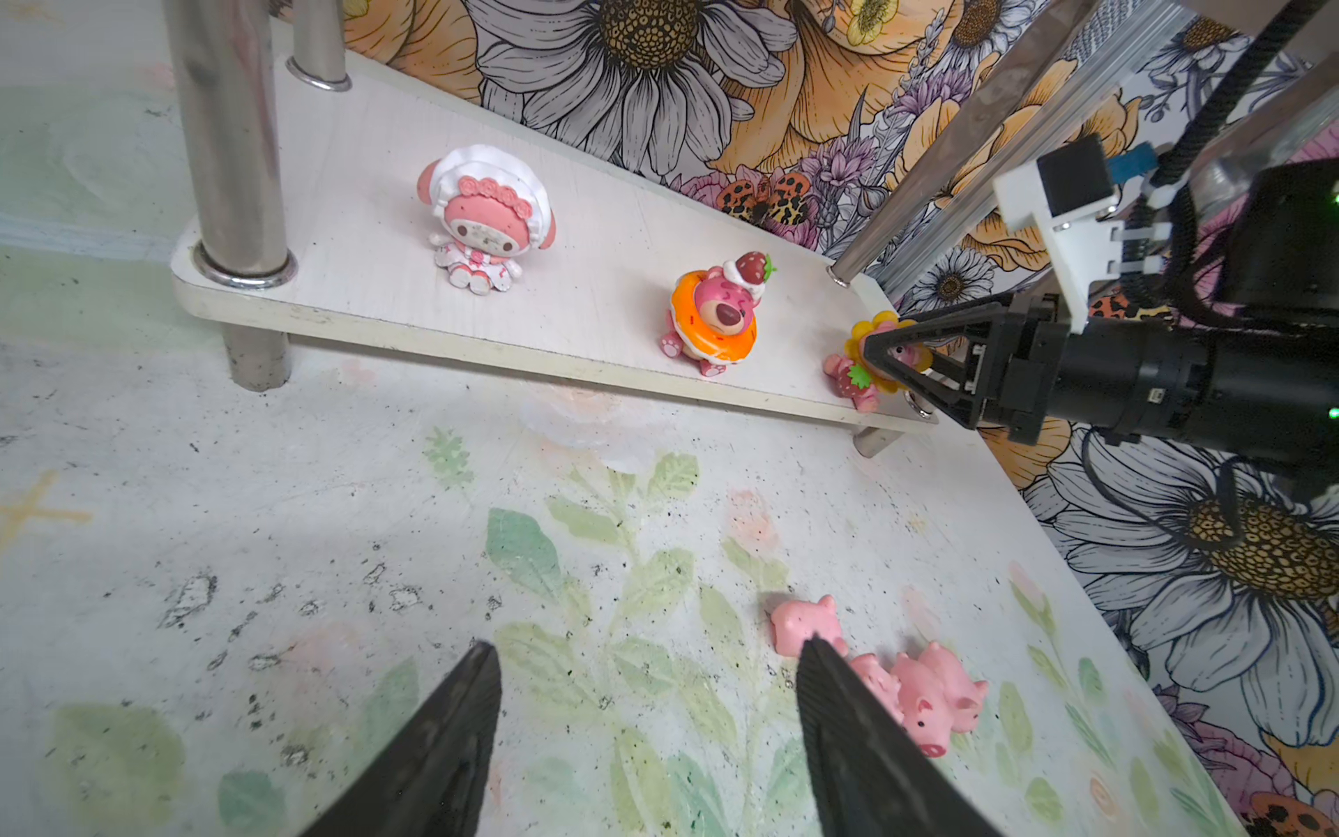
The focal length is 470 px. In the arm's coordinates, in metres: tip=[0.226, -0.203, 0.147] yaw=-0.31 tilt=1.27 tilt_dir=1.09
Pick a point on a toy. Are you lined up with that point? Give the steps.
Toy: at (485, 196)
Going straight down, the gripper lands at: (478, 777)
Error right in the picture ~ -0.066 m
Error up in the picture ~ 0.168 m
Picture right, in the arm's axes = (cos(yaw), sin(yaw)) = (cos(-0.31), sin(-0.31)) = (0.952, -0.305)
Picture up, in the arm's axes = (-sin(yaw), cos(yaw)) = (0.305, 0.952)
Move = error right * picture right + error up * picture up = -0.066 * (0.952, -0.305) + 0.168 * (0.305, 0.952) = (-0.012, 0.180) m
Goal = tip + move = (0.226, -0.203) + (-0.012, 0.180) = (0.214, -0.023) m
Length of the move = sqrt((-0.012)**2 + 0.180**2) = 0.180 m
Lined up (within 0.02 m)? 0.180 >= 0.02, so no
